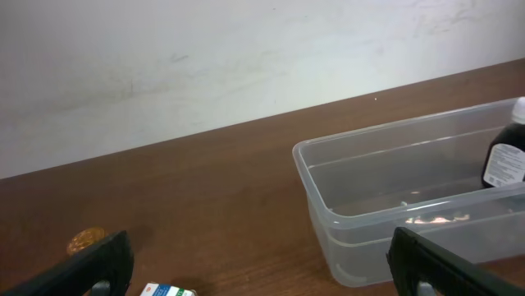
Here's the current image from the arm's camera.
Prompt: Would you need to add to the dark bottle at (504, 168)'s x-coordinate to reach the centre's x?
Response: no

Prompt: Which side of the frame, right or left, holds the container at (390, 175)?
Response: right

